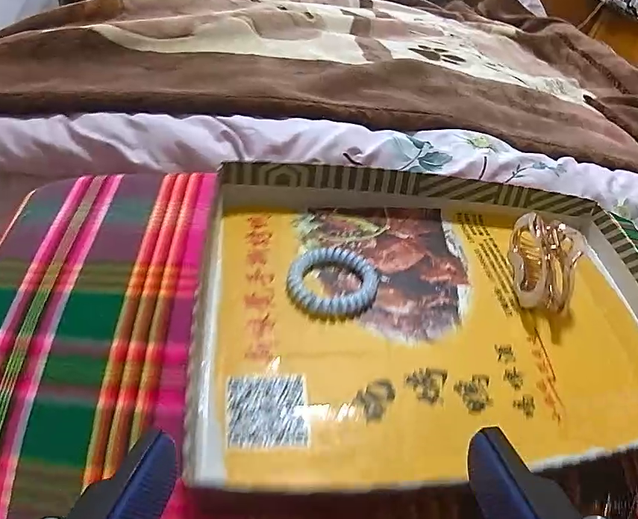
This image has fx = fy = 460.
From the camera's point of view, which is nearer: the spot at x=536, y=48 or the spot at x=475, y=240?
The closer one is the spot at x=475, y=240.
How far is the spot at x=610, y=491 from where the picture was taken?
Roughly 19.0cm.
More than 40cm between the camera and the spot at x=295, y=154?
yes
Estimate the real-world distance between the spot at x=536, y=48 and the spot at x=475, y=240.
My estimate is 144.9cm.
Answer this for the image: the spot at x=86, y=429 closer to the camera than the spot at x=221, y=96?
yes
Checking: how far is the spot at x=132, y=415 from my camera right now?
Roughly 19.9cm.
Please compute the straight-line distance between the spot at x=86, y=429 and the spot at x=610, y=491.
Straight line: 27.7cm.
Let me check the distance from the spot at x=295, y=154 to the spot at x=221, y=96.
Approximately 14.3cm.
